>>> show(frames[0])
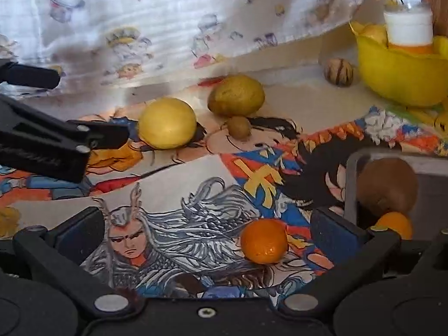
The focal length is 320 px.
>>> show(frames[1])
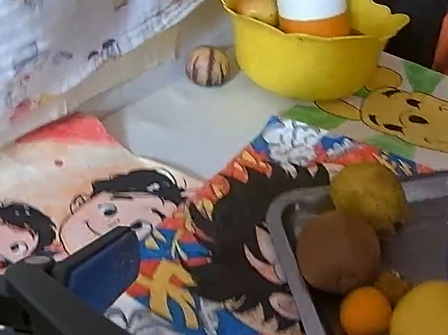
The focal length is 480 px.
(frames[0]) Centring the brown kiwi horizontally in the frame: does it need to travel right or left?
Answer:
left
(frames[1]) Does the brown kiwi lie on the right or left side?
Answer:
right
